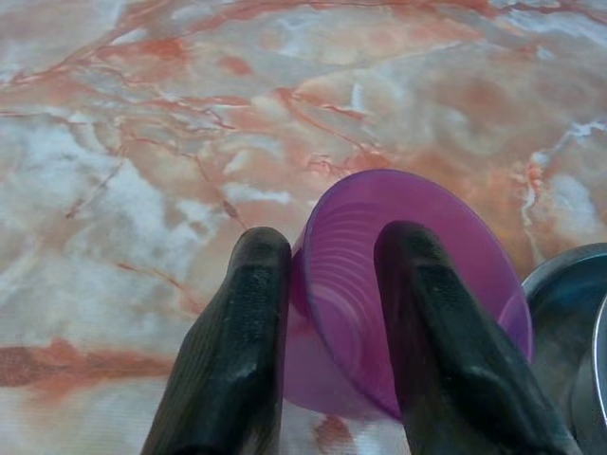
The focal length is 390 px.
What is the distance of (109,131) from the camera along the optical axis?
236 mm

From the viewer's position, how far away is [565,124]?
29.7 cm

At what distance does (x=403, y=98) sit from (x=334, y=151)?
8.2 cm

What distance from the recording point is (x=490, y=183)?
0.823 feet

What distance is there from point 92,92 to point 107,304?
0.503ft

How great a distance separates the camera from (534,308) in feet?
0.579

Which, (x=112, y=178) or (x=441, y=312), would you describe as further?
(x=112, y=178)

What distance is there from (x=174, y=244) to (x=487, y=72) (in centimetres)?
28.7

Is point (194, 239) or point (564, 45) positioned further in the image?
point (564, 45)

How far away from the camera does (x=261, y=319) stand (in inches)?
2.48

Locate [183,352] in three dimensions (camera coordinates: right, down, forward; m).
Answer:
(-0.020, 0.020, 0.063)

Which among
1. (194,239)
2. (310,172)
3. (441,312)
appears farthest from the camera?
(310,172)

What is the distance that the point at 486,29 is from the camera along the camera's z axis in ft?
1.189

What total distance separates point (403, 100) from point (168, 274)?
0.207 meters

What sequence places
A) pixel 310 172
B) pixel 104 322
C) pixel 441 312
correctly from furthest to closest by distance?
pixel 310 172, pixel 104 322, pixel 441 312

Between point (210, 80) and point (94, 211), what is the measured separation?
127mm

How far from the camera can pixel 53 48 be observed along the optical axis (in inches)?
10.69

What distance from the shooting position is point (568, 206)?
0.249 m

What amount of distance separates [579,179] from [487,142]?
6.6 cm

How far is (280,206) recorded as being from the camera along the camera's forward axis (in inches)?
8.68

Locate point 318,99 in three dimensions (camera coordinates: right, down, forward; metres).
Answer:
(0.008, -0.092, 0.275)

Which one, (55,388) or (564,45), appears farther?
(564,45)

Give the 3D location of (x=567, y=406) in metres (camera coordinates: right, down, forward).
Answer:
(0.103, 0.071, 0.152)
